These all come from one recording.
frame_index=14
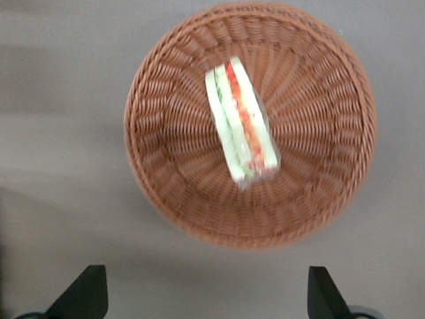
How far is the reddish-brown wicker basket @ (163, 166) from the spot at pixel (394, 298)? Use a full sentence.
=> distance from the reddish-brown wicker basket @ (163, 166) to the spot at pixel (394, 298) is roughly 397 mm
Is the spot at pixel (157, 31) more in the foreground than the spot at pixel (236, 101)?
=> nope
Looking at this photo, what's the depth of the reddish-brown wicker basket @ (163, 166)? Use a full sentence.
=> Looking through the camera, the reddish-brown wicker basket @ (163, 166) is about 451 mm away.
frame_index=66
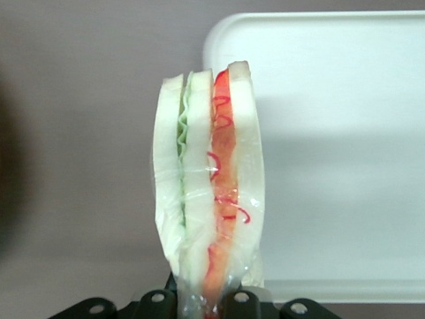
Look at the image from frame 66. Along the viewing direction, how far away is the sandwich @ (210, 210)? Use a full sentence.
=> The distance between the lens and the sandwich @ (210, 210) is 137 mm.
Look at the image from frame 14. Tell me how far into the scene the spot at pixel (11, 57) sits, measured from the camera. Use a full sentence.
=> Seen from the camera, the spot at pixel (11, 57) lies at a depth of 453 mm.
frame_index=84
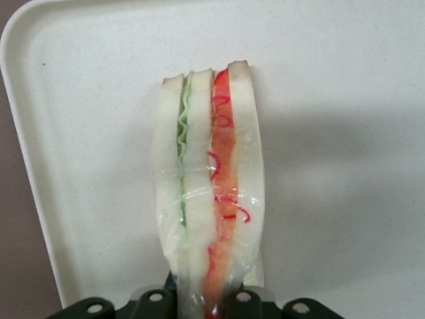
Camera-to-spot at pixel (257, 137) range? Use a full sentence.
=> The spot at pixel (257, 137) lies at roughly 156 mm from the camera.
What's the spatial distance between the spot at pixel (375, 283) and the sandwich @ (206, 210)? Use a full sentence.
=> The spot at pixel (375, 283) and the sandwich @ (206, 210) sit about 147 mm from each other.
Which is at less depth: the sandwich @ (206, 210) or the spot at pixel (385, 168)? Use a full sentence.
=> In the comparison between the sandwich @ (206, 210) and the spot at pixel (385, 168), the closer to the camera is the sandwich @ (206, 210).
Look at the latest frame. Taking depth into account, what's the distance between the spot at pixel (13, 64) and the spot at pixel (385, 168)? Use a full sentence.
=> A string stretched from the spot at pixel (13, 64) to the spot at pixel (385, 168) would measure 224 mm.
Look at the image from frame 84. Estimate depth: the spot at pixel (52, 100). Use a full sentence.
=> From where the picture was taken, the spot at pixel (52, 100) is about 205 mm away.
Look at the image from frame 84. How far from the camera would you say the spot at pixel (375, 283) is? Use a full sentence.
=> The estimated depth of the spot at pixel (375, 283) from the camera is 216 mm.
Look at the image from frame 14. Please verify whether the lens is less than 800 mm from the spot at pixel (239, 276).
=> yep
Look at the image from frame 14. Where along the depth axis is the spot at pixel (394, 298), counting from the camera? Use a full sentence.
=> The distance from the camera to the spot at pixel (394, 298) is 498 mm.
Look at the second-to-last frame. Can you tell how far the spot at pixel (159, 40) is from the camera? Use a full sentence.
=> Looking through the camera, the spot at pixel (159, 40) is about 297 mm away.
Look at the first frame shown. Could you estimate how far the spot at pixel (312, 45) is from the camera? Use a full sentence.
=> The spot at pixel (312, 45) has a depth from the camera of 379 mm.
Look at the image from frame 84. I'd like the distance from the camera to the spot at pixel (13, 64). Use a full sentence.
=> The image puts the spot at pixel (13, 64) at a depth of 200 mm.
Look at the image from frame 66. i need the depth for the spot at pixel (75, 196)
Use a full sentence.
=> The depth of the spot at pixel (75, 196) is 337 mm.
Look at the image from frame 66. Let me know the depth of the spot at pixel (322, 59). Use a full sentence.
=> The camera sees the spot at pixel (322, 59) at a depth of 285 mm.
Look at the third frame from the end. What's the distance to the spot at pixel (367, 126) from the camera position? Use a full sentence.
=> The spot at pixel (367, 126) sits 377 mm from the camera.
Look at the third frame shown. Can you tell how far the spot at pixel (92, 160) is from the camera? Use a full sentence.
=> From where the picture was taken, the spot at pixel (92, 160) is about 212 mm away.
